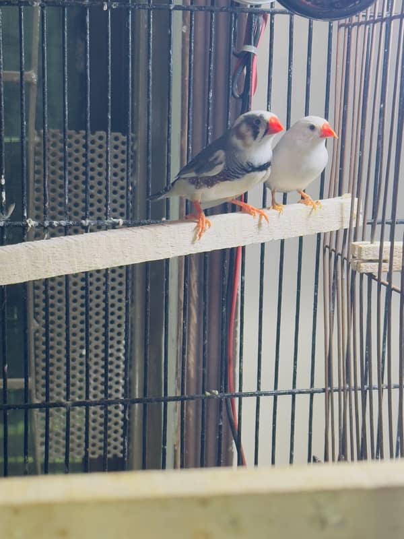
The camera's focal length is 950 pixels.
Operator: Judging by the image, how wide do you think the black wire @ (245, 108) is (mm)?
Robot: My estimate is 2 millimetres.
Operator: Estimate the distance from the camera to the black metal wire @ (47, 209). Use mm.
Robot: That's 702 millimetres.
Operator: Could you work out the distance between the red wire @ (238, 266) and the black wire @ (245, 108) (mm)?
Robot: I'd say 117 millimetres.
